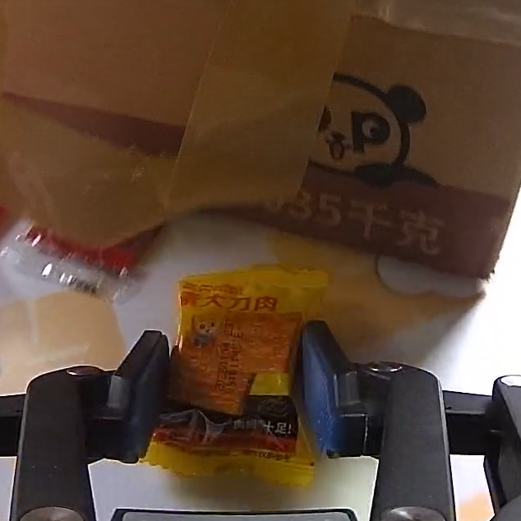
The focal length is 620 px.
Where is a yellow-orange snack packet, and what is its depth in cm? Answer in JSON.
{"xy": [232, 416], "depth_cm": 11.8}
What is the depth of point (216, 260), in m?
0.191
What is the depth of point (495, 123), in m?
0.139
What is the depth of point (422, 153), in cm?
15.3
